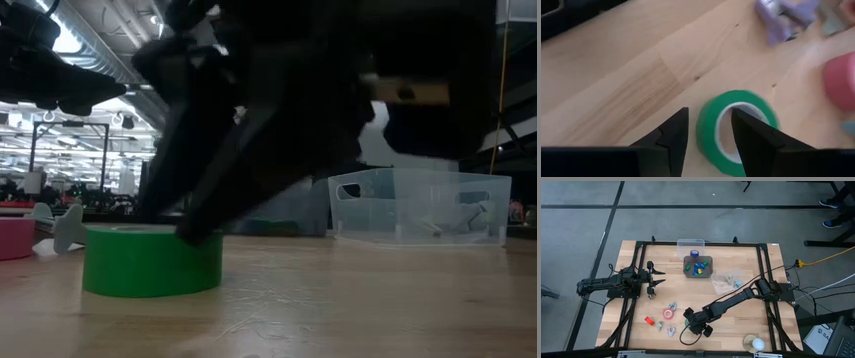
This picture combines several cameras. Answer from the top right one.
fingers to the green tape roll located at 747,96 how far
3.2 cm
